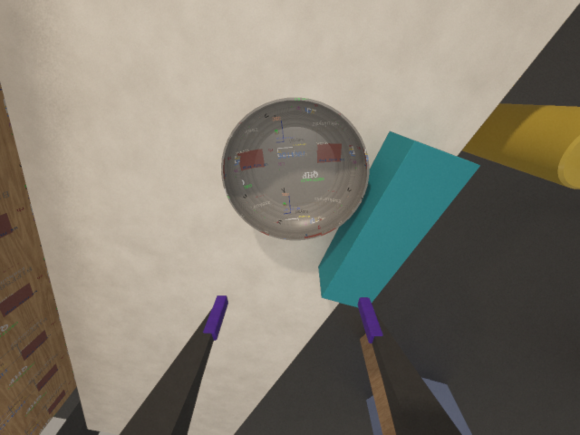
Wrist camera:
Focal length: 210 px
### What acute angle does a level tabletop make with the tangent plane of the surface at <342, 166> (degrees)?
33 deg

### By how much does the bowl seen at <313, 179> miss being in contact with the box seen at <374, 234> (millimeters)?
7 mm

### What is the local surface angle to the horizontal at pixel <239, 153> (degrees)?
47 deg

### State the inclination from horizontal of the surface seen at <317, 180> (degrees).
0 deg

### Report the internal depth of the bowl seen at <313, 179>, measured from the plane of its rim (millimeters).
42 mm

